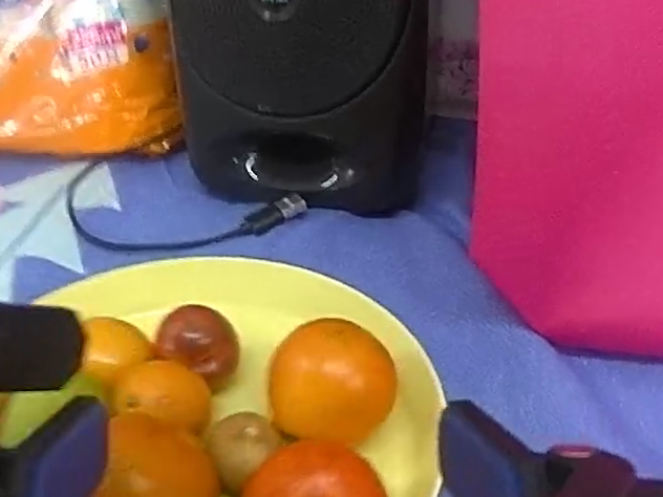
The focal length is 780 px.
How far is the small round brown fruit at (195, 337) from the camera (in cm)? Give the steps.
Physical span ~ 3.1 cm
Edges: (163, 318), (237, 364)
Span in pixels = sqrt((237 - 163)**2 + (364 - 318)**2) = 87 px
Distance from the camera = focal length * physical span / span in pixels = 780 * 3.1 / 87 = 27.8 cm
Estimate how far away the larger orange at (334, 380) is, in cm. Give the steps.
Physical span ~ 4.0 cm
Edges: (268, 372), (396, 388)
Span in pixels = sqrt((396 - 268)**2 + (388 - 372)**2) = 129 px
Distance from the camera = focal length * physical span / span in pixels = 780 * 4.0 / 129 = 24.2 cm
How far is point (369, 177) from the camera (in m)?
0.370
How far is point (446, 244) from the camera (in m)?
0.345
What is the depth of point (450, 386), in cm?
26.6
